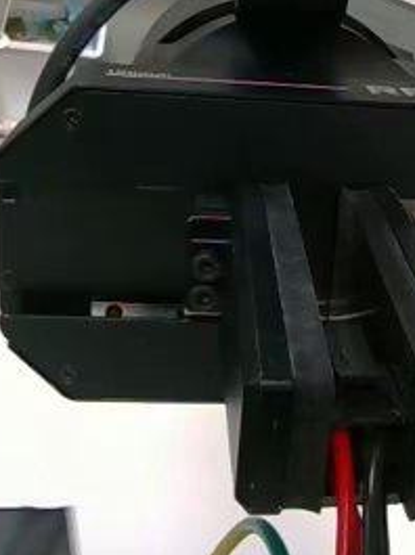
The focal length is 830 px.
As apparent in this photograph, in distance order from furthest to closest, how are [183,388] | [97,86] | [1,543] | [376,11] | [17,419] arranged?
[17,419] > [376,11] > [183,388] > [97,86] > [1,543]

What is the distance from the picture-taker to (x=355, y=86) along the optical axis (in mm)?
151

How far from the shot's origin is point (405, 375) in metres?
0.103

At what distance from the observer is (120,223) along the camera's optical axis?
15.2 centimetres

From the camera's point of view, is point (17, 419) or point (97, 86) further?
point (17, 419)

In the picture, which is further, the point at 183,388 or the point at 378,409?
the point at 183,388

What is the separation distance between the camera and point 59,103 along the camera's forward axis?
0.460 feet

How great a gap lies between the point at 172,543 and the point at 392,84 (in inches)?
19.88

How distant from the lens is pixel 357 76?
15.8cm

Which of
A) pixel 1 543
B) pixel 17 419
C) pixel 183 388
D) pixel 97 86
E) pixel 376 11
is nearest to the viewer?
pixel 1 543

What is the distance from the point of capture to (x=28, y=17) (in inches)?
103.39

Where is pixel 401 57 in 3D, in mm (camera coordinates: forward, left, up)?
(177, -43, 49)

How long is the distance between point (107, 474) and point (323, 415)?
0.578m

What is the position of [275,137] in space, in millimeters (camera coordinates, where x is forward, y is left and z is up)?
(143, -12, 25)

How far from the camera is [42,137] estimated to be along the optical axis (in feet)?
0.468

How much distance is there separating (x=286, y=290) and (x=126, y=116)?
0.048m

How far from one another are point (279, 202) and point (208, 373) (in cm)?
4.2

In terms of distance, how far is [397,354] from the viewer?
10.7 cm

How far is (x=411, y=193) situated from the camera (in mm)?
147

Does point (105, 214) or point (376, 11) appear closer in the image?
point (105, 214)

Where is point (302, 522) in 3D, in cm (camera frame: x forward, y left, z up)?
(62.7, -7.1, -17.7)

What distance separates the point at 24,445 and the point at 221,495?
15.5 centimetres
